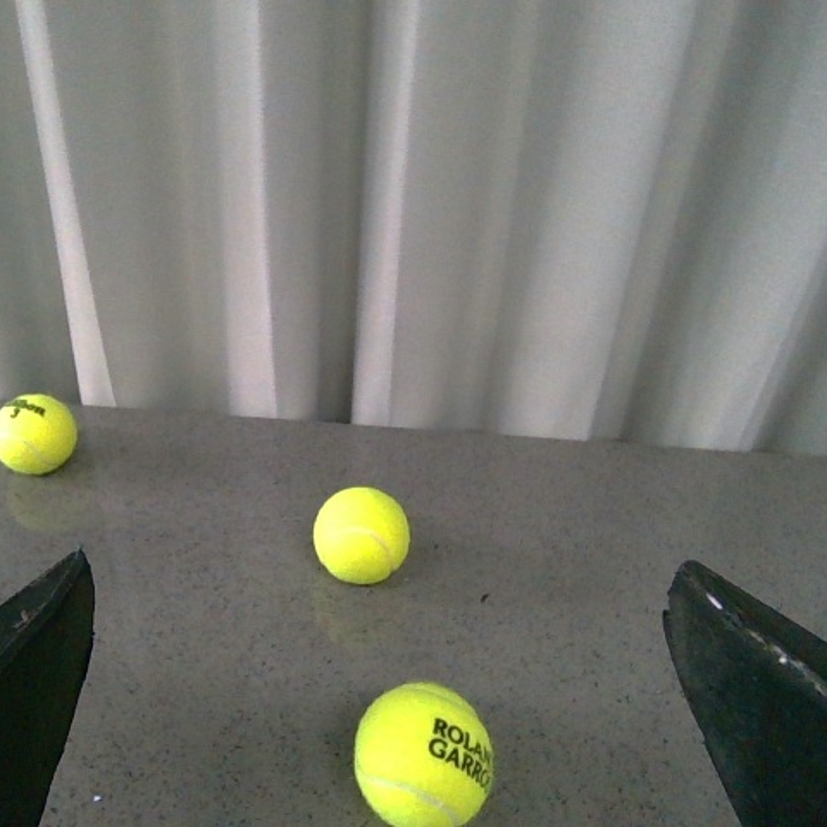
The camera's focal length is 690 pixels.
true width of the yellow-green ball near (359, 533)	65 millimeters
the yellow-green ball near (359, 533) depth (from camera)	452 millimeters
